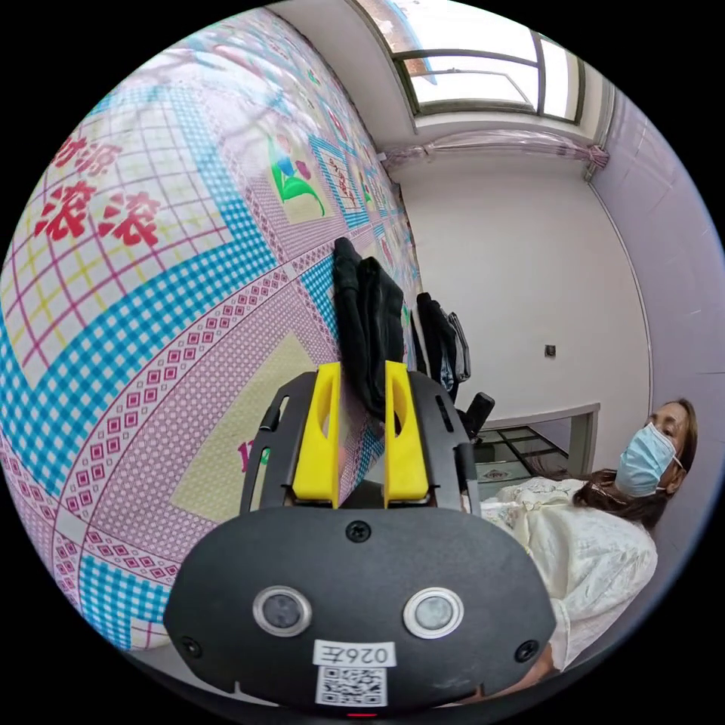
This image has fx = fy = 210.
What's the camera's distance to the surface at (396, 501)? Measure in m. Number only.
0.063
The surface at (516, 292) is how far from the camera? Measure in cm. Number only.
113.9
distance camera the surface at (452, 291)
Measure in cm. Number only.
130.2
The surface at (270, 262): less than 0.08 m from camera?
no
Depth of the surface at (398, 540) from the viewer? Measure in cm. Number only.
4.3
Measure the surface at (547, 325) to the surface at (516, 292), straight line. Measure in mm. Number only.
300
